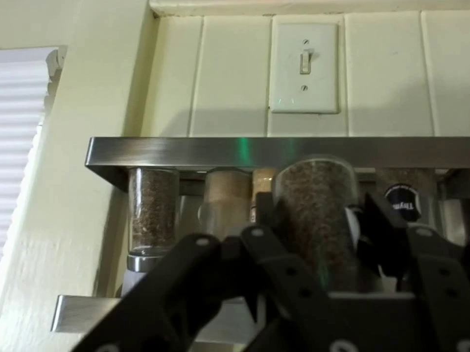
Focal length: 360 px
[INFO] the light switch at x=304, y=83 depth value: 38.8 centimetres.
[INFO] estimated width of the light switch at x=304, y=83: 7.1 centimetres.
